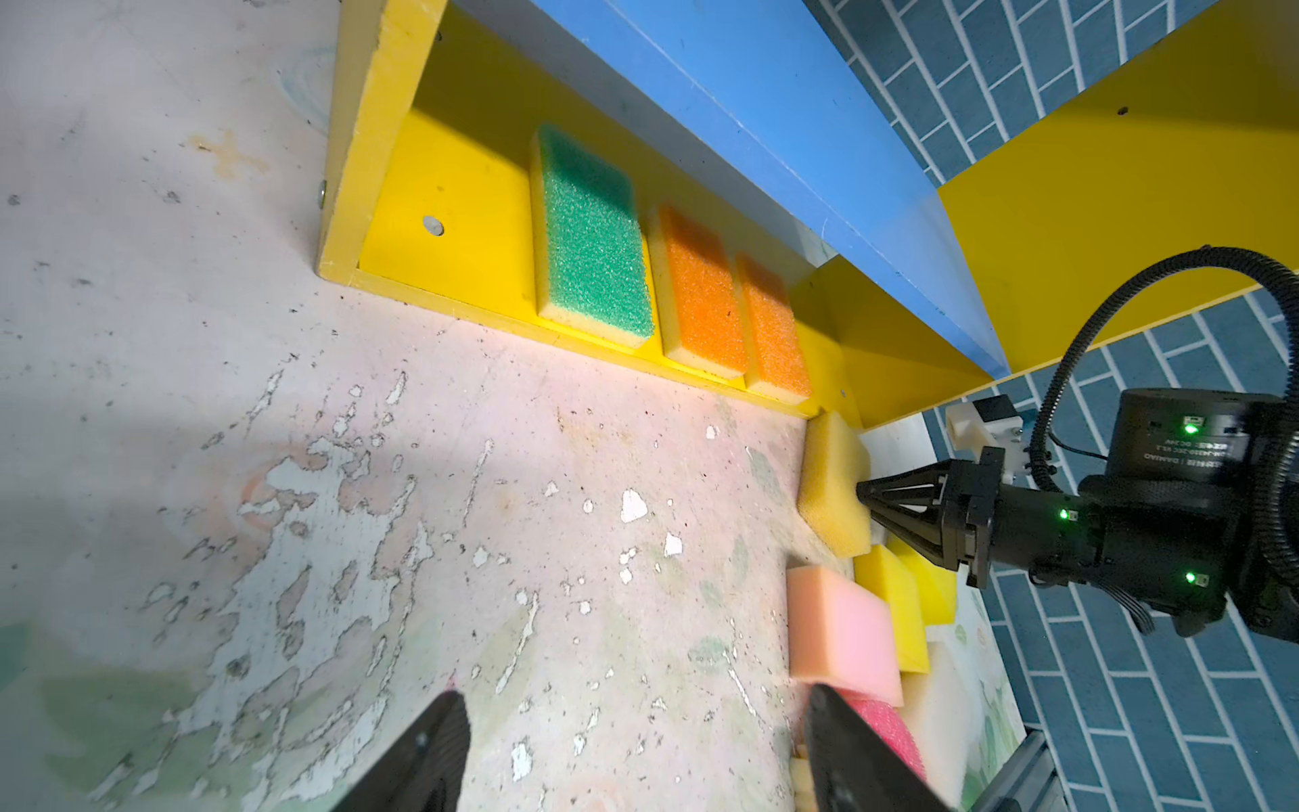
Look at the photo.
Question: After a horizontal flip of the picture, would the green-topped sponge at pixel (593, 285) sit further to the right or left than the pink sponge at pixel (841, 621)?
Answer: right

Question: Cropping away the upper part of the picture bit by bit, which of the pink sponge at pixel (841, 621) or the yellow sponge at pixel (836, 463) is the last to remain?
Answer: the pink sponge

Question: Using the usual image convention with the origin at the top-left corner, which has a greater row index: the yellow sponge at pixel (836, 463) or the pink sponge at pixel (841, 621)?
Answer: the pink sponge

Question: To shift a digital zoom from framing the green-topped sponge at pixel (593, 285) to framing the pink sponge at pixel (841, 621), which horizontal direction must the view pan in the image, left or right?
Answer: right

